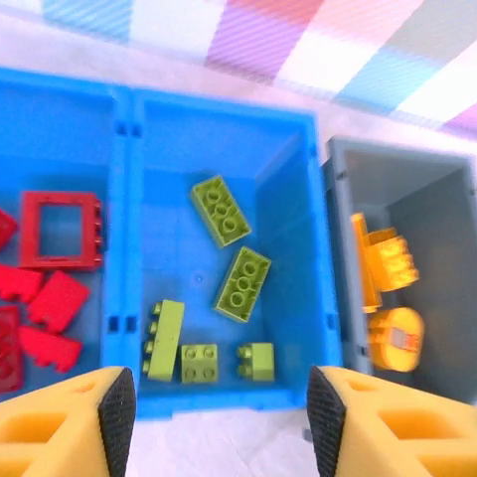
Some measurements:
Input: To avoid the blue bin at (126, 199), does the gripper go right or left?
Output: right
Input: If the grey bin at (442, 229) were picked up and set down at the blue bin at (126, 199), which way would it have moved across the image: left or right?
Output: left
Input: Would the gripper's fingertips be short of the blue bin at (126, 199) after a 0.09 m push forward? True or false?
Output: true
